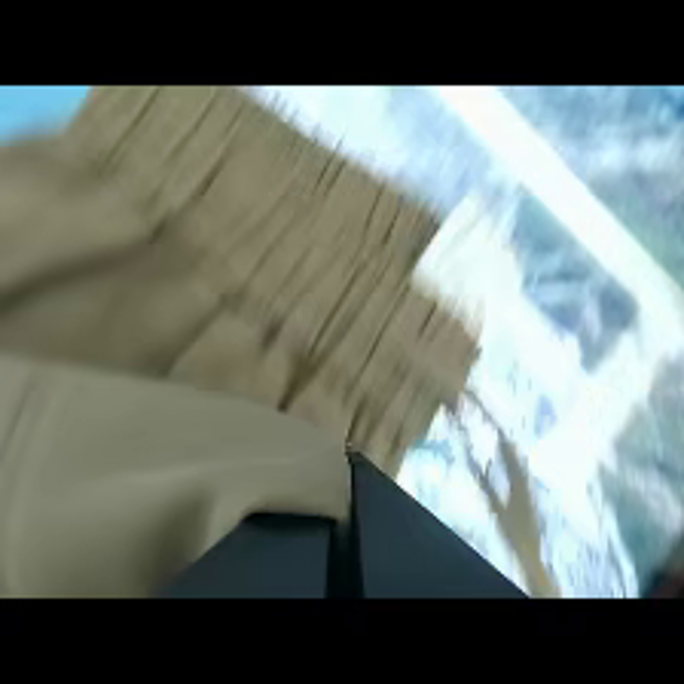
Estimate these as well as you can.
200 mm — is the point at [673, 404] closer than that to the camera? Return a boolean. false
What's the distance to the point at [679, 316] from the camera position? 361 mm
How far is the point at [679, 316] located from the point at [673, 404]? 45 mm
